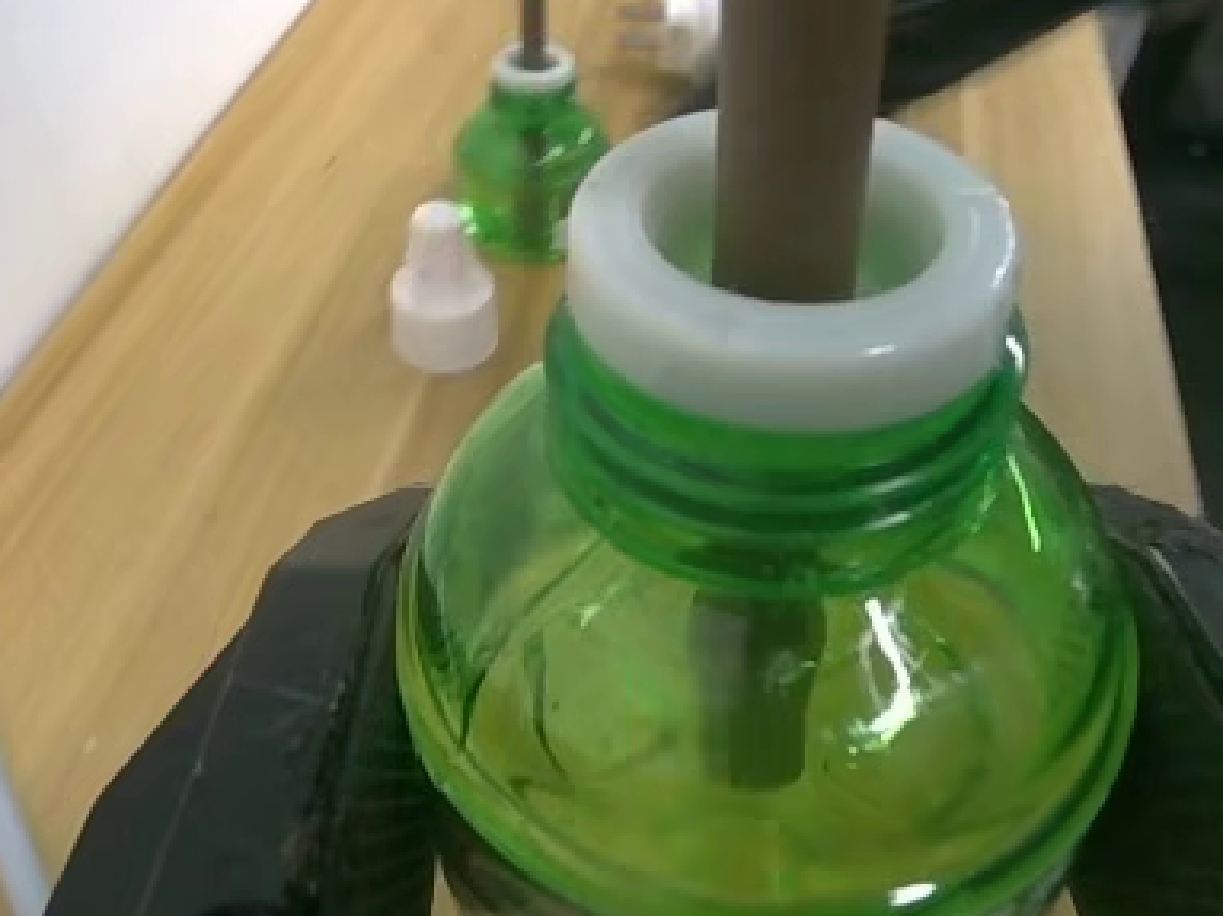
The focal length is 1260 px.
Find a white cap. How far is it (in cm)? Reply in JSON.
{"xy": [445, 285], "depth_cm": 29.1}
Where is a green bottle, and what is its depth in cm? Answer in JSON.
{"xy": [767, 687], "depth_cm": 6.5}
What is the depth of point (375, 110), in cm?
39.4
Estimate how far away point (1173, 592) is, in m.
0.073
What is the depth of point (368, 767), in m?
0.066
